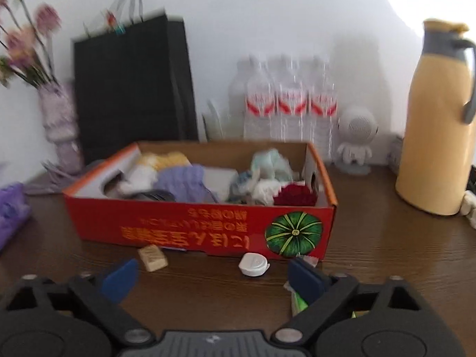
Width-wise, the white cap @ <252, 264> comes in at 2.8 centimetres.
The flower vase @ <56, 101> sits 49.5 centimetres from the camera.
